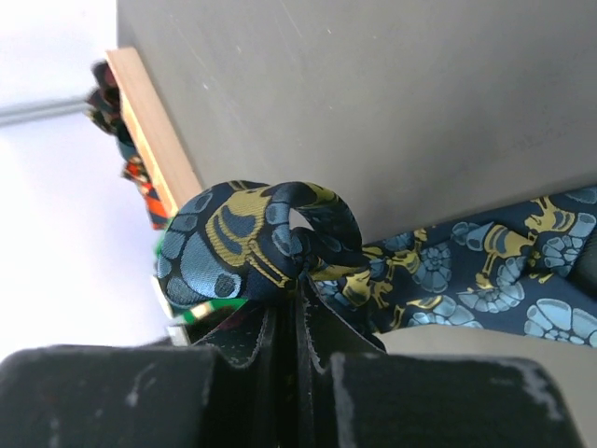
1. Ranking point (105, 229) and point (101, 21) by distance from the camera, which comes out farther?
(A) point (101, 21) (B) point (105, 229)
B
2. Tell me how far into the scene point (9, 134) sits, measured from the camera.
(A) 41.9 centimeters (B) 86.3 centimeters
B
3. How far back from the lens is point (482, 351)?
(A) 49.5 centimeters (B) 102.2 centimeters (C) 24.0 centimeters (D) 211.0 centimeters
C
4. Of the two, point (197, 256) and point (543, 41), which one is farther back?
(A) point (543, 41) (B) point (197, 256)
A
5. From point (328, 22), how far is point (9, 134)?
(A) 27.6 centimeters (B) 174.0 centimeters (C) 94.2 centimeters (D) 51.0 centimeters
C
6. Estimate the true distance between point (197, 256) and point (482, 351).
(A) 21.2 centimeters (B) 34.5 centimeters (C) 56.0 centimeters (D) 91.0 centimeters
A
